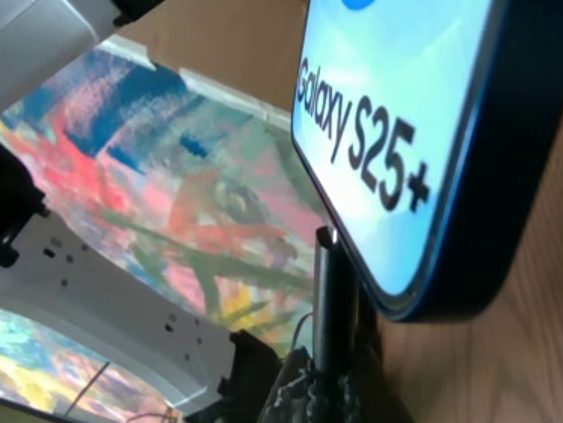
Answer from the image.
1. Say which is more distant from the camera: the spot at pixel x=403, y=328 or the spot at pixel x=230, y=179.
the spot at pixel x=230, y=179
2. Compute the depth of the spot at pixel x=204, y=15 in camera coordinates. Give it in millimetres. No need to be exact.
807 mm
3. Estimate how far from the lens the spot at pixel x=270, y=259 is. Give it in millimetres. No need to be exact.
1187 mm
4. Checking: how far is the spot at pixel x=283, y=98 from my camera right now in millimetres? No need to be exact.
870 mm
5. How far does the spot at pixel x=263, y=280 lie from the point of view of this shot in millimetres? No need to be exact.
1249 mm
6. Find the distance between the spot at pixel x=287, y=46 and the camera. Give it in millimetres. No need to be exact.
811 mm
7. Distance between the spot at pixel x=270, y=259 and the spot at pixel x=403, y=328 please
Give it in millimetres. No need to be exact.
721 mm
